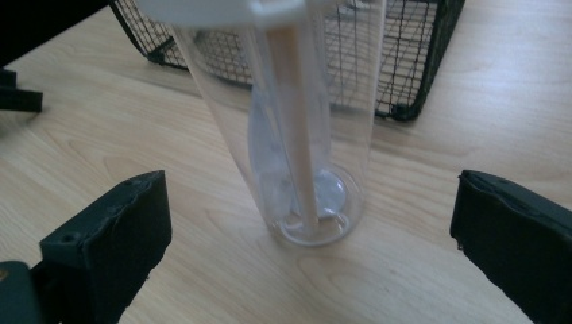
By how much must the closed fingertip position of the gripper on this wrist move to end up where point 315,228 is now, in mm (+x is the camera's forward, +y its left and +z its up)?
(69, -9, -35)

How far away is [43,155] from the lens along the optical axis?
285 mm

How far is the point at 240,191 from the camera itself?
0.219 m

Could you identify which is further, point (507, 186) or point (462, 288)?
point (462, 288)

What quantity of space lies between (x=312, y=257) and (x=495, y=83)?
21.5 centimetres

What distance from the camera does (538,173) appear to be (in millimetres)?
189

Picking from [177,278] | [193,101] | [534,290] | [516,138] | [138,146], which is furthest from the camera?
[193,101]

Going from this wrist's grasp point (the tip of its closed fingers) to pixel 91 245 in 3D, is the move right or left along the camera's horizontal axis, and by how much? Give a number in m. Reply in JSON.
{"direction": "left", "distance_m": 0.046}

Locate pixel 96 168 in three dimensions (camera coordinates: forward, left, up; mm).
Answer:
(261, 169, -6)

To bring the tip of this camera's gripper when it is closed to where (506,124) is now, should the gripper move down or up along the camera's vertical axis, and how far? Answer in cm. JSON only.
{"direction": "up", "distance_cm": 3.4}

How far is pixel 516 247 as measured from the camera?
0.066m

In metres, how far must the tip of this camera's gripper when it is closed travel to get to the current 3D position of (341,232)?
0.084

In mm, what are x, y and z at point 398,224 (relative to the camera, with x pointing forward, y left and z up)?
(184, -71, -40)

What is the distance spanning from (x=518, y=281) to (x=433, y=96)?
0.699 ft

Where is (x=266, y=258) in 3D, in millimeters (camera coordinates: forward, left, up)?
(183, 12, -60)

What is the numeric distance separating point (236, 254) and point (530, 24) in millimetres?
349

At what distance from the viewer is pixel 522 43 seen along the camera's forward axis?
0.893 ft

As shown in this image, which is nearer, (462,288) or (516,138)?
(462,288)

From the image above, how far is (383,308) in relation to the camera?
15.6 centimetres

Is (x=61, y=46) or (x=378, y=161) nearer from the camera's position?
(x=378, y=161)

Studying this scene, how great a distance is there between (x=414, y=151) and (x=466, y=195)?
0.481 ft

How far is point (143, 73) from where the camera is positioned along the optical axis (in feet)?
1.154

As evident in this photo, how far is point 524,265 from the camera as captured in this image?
6.4cm

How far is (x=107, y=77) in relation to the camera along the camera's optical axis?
36.0 centimetres

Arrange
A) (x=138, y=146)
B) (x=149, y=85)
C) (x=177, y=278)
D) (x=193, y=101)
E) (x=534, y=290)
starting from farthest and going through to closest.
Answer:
(x=149, y=85), (x=193, y=101), (x=138, y=146), (x=177, y=278), (x=534, y=290)

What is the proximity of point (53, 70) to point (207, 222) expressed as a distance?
0.364 metres
